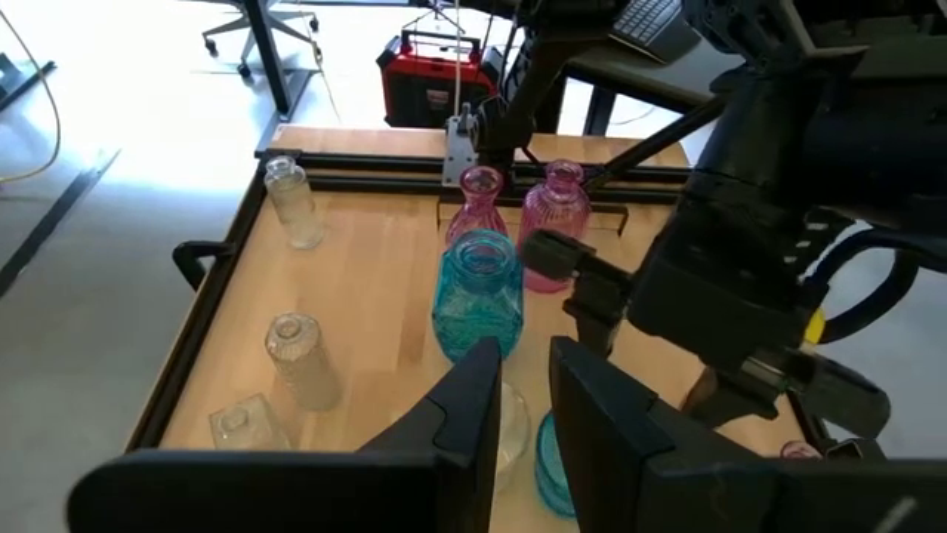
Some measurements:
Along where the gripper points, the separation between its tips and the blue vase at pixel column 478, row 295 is 0.21 meters.
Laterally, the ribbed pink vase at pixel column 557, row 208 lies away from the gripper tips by 0.06 meters right.
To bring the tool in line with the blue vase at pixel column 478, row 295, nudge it left.
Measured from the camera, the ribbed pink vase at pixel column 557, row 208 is 0.42 meters away.
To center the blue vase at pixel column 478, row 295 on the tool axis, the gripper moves 0.01 meters left and 0.08 meters down.
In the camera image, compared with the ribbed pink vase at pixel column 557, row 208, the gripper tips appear lower.
